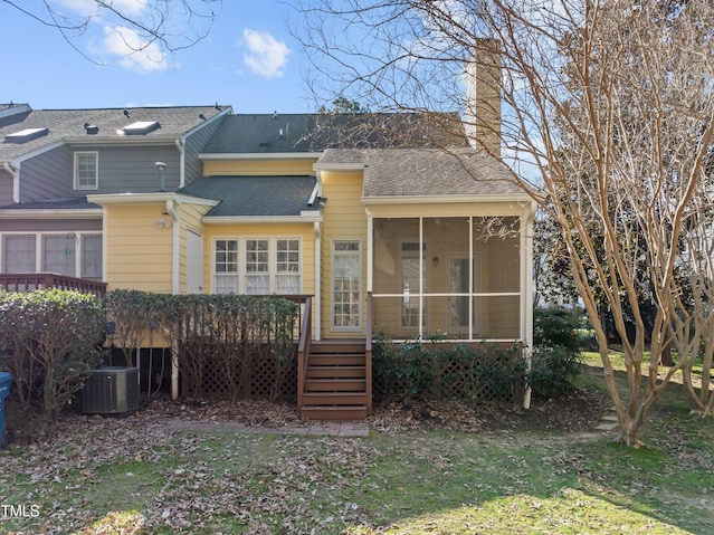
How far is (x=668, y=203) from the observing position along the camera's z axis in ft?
23.4

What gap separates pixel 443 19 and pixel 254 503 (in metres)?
5.25

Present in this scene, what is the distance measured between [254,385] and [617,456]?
5566 mm

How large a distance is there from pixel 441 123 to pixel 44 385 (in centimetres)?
628

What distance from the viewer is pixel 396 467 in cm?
595

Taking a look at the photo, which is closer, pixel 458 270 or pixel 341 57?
pixel 341 57

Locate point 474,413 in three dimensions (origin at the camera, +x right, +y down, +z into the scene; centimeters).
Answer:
(192, 239, 849)

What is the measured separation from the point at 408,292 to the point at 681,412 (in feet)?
17.9

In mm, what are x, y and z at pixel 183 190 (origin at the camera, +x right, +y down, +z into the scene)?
(-4091, -1821, 12269)

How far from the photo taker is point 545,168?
7.02 metres

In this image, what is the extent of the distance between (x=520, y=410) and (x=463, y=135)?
4.86 m

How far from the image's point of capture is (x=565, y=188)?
635 cm

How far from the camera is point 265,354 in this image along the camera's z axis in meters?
8.72

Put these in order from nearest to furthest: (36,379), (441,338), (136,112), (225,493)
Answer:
(225,493)
(36,379)
(441,338)
(136,112)

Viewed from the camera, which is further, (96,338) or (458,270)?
(458,270)

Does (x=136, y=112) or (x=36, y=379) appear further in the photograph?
(x=136, y=112)

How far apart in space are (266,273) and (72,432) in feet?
16.4

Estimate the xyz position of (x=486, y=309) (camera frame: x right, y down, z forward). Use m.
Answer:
(2.69, 0.88, 10.78)

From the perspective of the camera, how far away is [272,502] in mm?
4913

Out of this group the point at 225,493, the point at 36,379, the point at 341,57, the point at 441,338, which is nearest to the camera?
the point at 225,493

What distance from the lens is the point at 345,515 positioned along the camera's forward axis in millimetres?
4687

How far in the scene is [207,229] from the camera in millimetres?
11005

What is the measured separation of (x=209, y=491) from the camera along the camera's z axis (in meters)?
5.06
